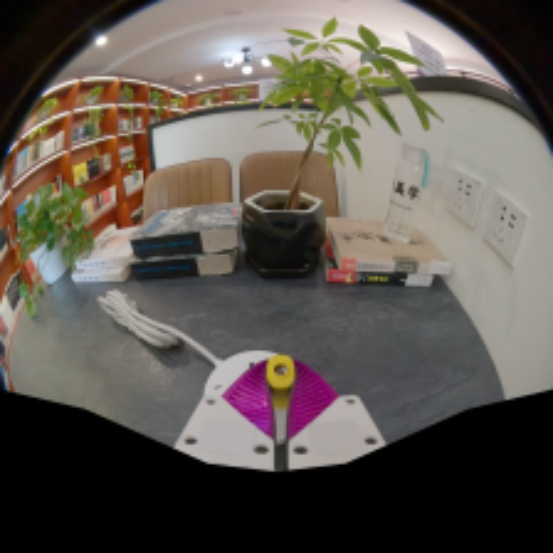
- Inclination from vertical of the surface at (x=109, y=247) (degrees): 89 deg
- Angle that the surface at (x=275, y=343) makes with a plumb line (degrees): 90 deg
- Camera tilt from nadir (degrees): 53 deg
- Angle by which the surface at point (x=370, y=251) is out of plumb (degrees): 90 deg
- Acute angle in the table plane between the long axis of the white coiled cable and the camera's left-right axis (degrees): 22 deg
